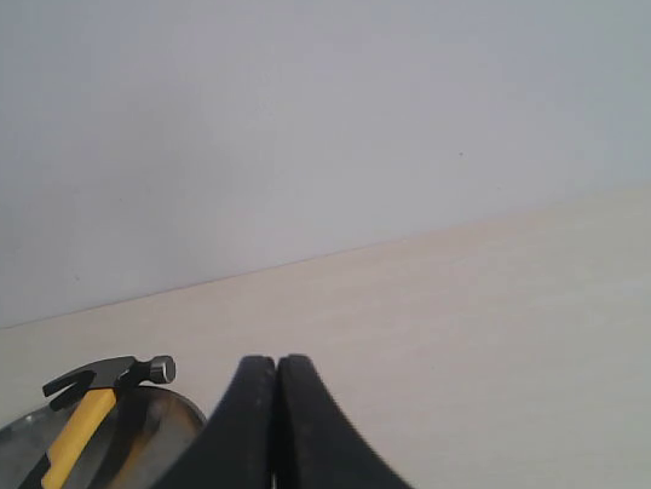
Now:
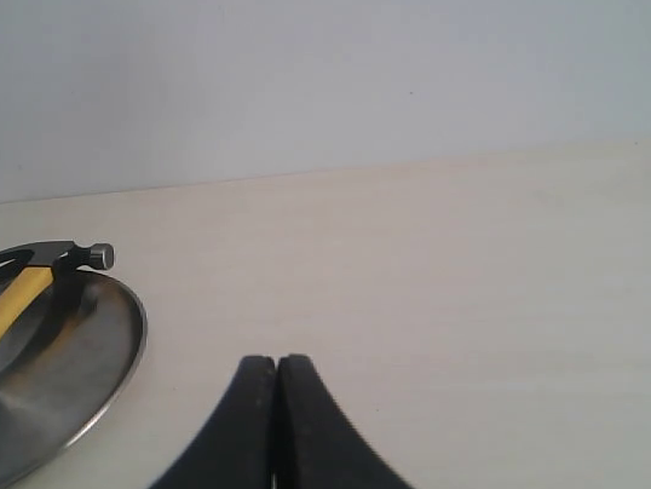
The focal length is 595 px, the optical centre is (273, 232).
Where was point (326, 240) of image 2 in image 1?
[391, 321]
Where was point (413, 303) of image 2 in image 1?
[500, 388]
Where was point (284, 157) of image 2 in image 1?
[335, 234]
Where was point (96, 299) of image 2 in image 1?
[160, 416]
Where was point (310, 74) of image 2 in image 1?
[350, 149]
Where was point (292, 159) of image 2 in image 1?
[343, 234]
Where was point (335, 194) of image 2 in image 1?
[394, 267]
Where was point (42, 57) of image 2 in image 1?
[87, 172]
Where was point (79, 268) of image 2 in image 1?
[141, 383]
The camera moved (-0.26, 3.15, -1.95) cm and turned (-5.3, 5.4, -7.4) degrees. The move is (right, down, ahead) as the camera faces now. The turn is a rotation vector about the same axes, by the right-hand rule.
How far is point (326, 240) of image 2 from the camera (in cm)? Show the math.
In image 1: (391, 321)
Lens distortion: small
Without the rotation = (391, 321) rotated by (5.3, -5.4, 7.4) degrees = (324, 275)
Disparity in y = 275 − 240 = 35 px
Pixels from centre = 275 − 232 = 43 px
Depth = (focal length × move down − pixels from centre × move ahead) ÷ disparity = (595 × 3.15 − 43 × (-1.95)) ÷ 35 = (1874.25 − (-83.85)) ÷ 35 = 1958.1 ÷ 35 = 55.9 cm
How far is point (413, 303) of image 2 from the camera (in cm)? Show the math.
In image 1: (500, 388)
Lens distortion: small
Without the rotation = (500, 388) rotated by (5.3, -5.4, 7.4) degrees = (417, 350)
Disparity in y = 350 − 303 = 47 px
Pixels from centre = 350 − 232 = 118 px
Depth = (focal length × move down − pixels from centre × move ahead) ÷ disparity = (595 × 3.15 − 118 × (-1.95)) ÷ 47 = (1874.25 − (-230.1)) ÷ 47 = 2104.35 ÷ 47 = 44.8 cm
